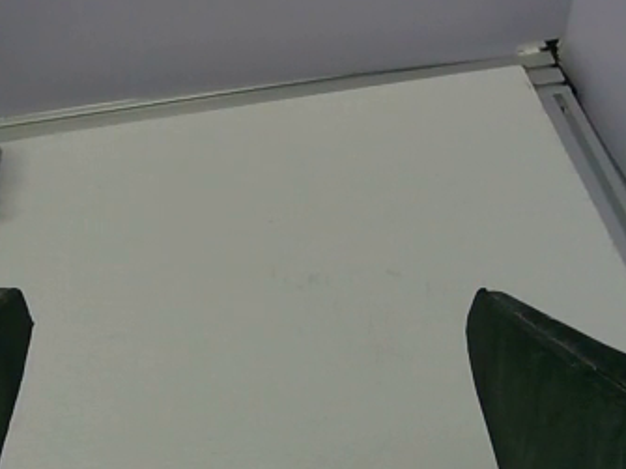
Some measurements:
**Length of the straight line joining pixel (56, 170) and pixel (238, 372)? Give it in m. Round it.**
around 0.31 meters

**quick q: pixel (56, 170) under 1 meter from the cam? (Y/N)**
Y

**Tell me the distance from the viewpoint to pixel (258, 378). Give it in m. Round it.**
around 0.55 meters

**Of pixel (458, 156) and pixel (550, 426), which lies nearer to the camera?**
pixel (550, 426)

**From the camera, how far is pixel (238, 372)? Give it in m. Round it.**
around 0.56 meters

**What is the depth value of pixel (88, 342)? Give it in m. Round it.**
around 0.59 meters

